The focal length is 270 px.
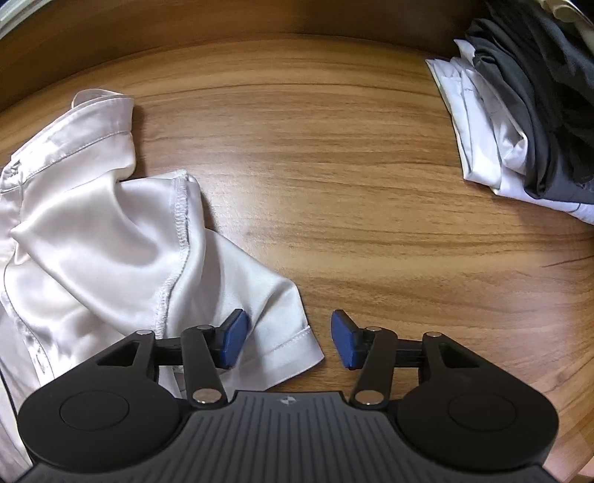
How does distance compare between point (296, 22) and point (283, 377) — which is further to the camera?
point (296, 22)

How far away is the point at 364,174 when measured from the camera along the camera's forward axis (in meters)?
0.170

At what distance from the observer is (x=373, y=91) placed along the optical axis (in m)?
0.195

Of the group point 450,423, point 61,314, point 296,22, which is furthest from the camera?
point 296,22

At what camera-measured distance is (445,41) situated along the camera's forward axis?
0.209 meters

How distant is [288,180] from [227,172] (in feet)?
0.130

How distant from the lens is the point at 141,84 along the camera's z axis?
201 millimetres

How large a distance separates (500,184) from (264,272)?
0.606ft

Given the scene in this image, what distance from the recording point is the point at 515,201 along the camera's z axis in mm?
168

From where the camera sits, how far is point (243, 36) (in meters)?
0.218

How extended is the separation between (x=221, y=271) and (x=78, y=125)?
15.6 cm

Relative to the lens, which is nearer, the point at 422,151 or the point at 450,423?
the point at 450,423

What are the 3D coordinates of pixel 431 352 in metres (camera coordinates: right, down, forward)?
(0.044, 0.032, 0.073)

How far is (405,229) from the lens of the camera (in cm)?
16.0

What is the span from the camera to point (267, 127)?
0.593ft

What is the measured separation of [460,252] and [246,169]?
0.150m

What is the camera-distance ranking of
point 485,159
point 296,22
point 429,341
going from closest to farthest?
point 429,341
point 485,159
point 296,22

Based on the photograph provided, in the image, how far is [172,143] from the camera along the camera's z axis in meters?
0.178

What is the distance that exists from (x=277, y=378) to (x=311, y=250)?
73 millimetres

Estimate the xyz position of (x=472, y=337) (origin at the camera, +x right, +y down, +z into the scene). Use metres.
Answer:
(0.117, 0.057, 0.142)

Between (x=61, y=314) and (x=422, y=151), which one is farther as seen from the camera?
(x=422, y=151)

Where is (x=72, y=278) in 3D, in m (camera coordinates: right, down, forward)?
(-0.116, 0.016, 0.117)

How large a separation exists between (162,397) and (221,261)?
105 millimetres
